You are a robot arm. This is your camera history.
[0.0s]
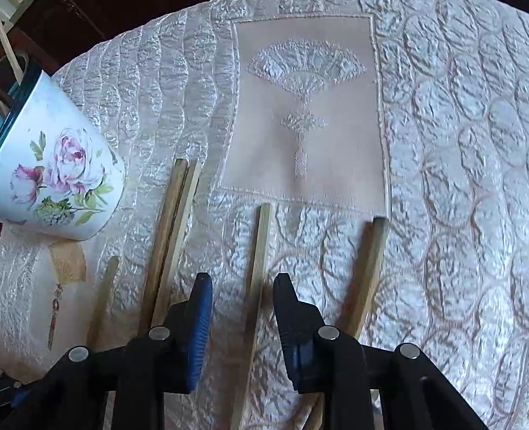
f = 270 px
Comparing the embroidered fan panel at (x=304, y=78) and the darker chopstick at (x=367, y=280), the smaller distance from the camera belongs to the darker chopstick.
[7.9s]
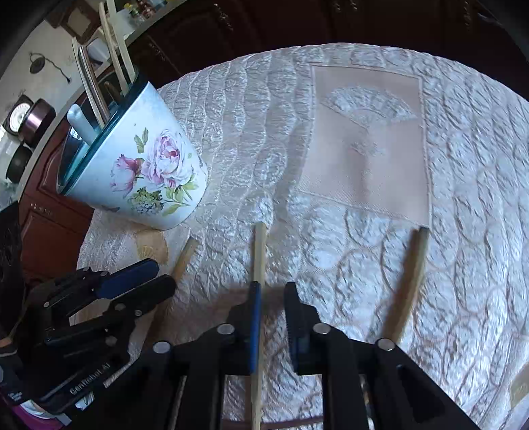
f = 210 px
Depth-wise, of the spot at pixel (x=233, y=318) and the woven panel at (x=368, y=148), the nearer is the spot at pixel (x=233, y=318).
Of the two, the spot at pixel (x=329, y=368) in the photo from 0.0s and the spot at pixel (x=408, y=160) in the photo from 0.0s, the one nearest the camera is the spot at pixel (x=329, y=368) in the photo from 0.0s.
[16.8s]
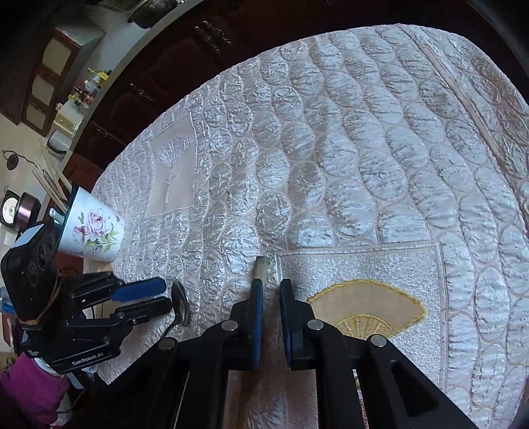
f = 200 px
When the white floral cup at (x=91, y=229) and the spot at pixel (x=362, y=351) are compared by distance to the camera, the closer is the spot at pixel (x=362, y=351).
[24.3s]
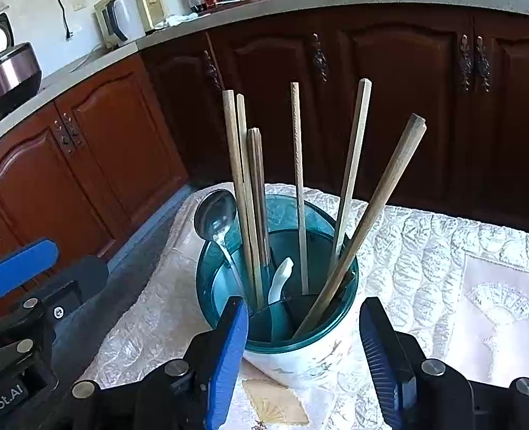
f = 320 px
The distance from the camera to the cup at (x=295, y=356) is 19.0 cm.
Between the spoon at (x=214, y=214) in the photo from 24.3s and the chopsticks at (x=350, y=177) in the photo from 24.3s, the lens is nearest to the chopsticks.
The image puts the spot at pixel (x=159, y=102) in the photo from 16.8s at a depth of 67.1 cm.
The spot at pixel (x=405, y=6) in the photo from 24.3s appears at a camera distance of 57.4 cm.
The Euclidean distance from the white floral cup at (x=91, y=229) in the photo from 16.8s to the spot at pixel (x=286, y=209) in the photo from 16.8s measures 28.5 cm.
